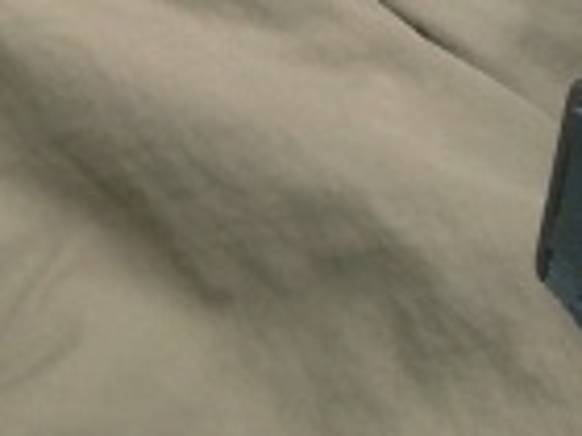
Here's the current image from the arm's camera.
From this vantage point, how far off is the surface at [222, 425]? 22.0 cm.
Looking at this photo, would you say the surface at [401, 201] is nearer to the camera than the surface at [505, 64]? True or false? True.
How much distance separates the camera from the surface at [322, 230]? 22.8 cm.
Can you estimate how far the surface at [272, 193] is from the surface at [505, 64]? 11.8 cm.
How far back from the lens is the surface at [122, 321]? 22.8 cm.
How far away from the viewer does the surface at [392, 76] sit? 24.9 cm.
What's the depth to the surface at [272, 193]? 22.7 cm.
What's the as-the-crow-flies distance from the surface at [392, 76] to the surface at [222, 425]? 10.2 cm.
